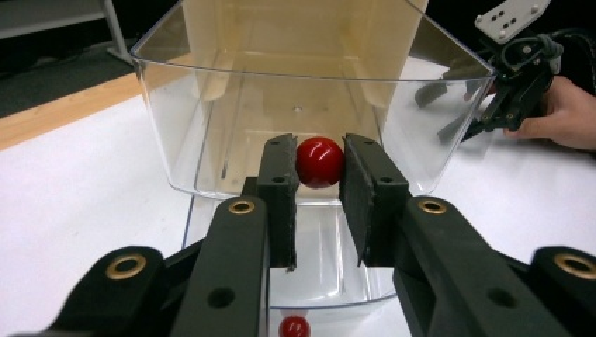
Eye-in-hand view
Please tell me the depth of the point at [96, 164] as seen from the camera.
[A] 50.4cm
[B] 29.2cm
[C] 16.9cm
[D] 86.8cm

[B] 29.2cm

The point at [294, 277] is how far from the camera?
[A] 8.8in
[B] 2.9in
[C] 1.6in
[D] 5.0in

[A] 8.8in

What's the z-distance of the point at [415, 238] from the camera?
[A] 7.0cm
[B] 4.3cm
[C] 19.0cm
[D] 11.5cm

[A] 7.0cm

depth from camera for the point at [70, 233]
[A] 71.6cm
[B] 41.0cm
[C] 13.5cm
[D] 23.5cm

[D] 23.5cm

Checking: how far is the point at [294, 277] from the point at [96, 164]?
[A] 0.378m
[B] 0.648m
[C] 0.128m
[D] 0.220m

[D] 0.220m

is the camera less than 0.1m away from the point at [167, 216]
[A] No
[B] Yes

[A] No

